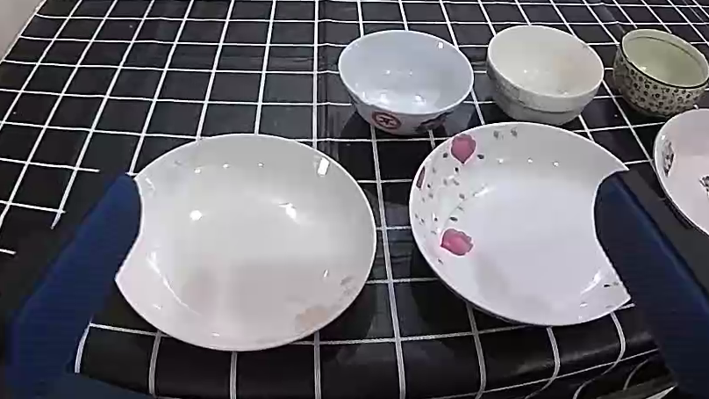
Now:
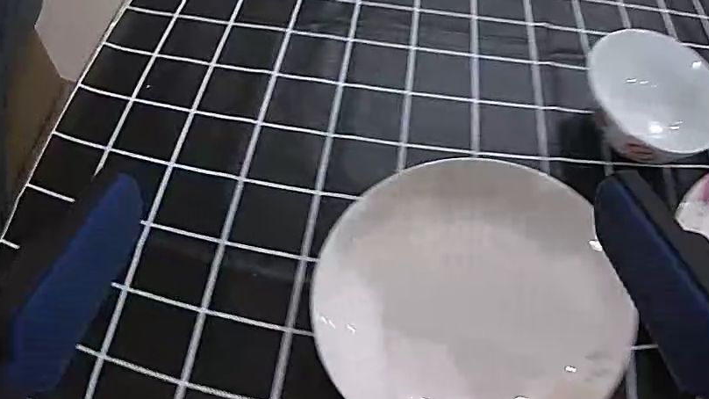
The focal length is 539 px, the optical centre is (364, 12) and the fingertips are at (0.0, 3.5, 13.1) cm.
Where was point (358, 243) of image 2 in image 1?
[156, 204]
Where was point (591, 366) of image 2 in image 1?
[343, 289]
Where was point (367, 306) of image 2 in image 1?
[163, 249]
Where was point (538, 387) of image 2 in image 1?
[302, 306]
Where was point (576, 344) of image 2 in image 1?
[334, 272]
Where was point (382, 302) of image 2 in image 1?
[176, 247]
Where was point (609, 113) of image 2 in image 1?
[352, 90]
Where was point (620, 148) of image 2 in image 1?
[371, 120]
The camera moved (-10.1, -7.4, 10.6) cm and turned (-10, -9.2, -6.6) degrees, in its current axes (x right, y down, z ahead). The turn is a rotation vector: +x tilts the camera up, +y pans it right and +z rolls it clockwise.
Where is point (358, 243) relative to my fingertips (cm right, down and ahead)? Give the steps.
Match in image 1: (156, 204)
Lens distortion: large, but it has little effect on this depth
Without the rotation = (156, 204) rotated by (10, 9.2, 6.6) degrees = (243, 79)
Shift in y = 79 − 243 = -164 px
Pixels from centre = 79 − 12 = 67 px
Depth = (focal length × move down − pixels from centre × move ahead) / shift = (539 × (-7.4) − 67 × 10.6) / (-164) = (-3988.6 − 710.2) / (-164) = -4698.8 / (-164) = 28.7 cm
Right of the camera ≈ -0.3 cm
Down from the camera ≈ 13.1 cm
Offset = (right, down, depth) − fingertips = (-0.3, 13.1, 28.7) − (0.0, 3.5, 13.1) = (-0.3, 9.6, 15.6) cm
Would closing now pinch that exact spot? no
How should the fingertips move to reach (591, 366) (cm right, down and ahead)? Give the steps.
Match in image 1: (343, 289)
Lens distortion: too large to triangulate
Depth by eye ≈ 22.8 cm
Right of the camera ≈ 12.4 cm
Down from the camera ≈ 19.3 cm
Offset = (right, down, depth) − fingertips = (12.4, 19.3, 22.8) − (0.0, 3.5, 13.1) = (12.4, 15.8, 9.7) cm
Would closing now pinch that exact spot? no
